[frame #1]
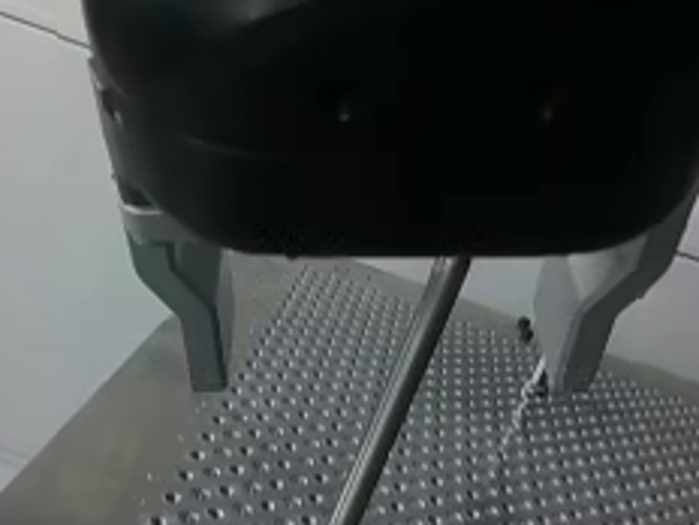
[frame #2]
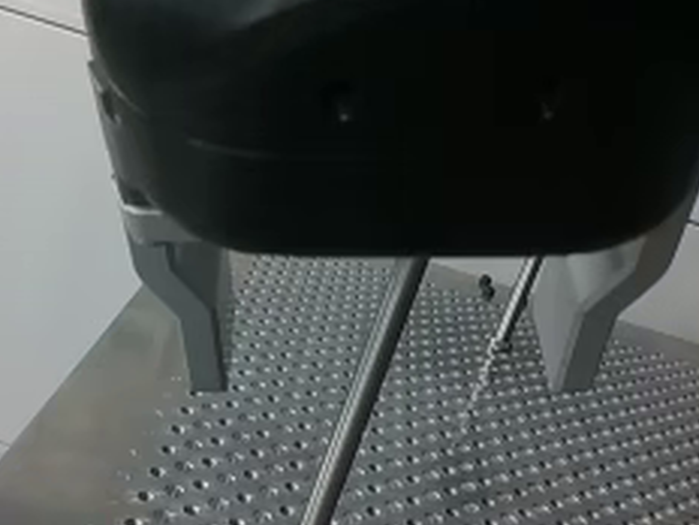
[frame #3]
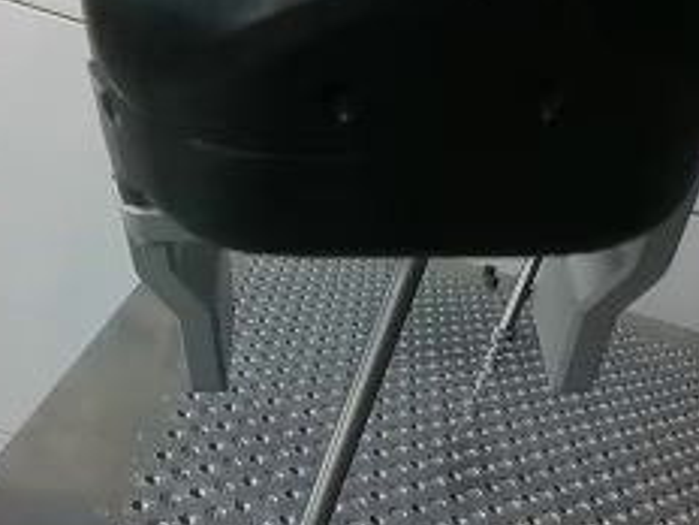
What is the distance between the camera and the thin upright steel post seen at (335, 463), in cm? I'd say 35.8 cm.
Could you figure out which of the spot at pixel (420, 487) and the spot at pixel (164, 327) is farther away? The spot at pixel (164, 327) is farther.
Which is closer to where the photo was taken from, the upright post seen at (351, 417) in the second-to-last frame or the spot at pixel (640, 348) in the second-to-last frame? The closer one is the upright post seen at (351, 417) in the second-to-last frame.
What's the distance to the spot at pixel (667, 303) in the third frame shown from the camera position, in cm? The spot at pixel (667, 303) in the third frame shown sits about 130.0 cm away.
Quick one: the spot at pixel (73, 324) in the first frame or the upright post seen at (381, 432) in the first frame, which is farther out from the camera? The spot at pixel (73, 324) in the first frame is the more distant one.
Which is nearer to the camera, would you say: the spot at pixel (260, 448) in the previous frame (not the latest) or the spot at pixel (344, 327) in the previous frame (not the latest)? The spot at pixel (260, 448) in the previous frame (not the latest) sits closer.
